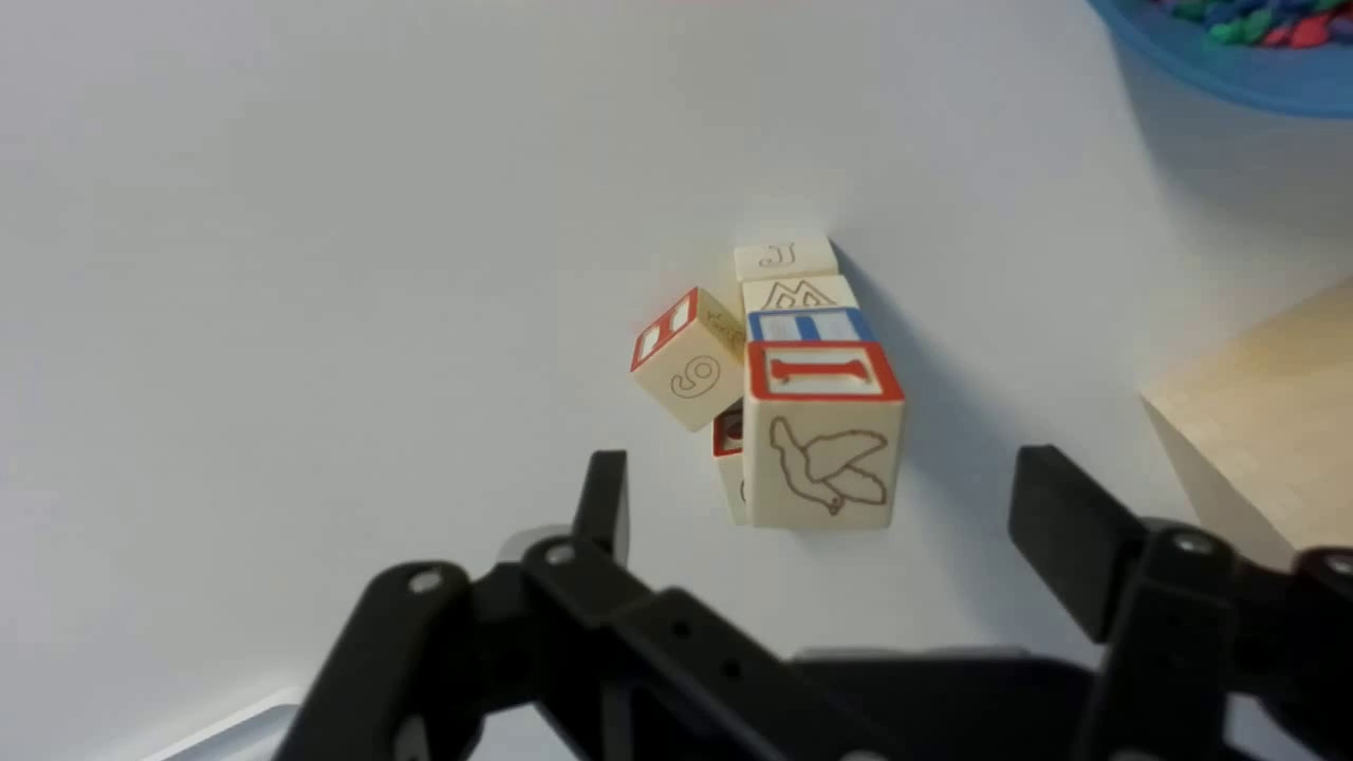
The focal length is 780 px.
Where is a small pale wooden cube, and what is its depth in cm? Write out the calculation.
Location: (800, 257)
Edge pixels: (735, 263), (834, 254)
Span in the image = √((834 − 735)² + (263 − 254)²) = 99 px
Real span ≈ 3.0 cm
Depth = focal length × real span ÷ span in the image = 780 × 3.0 ÷ 99 = 23.6 cm
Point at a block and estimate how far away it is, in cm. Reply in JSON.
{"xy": [825, 400], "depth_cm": 15.8}
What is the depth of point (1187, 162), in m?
0.237
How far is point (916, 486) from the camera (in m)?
0.298
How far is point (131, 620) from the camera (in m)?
0.345
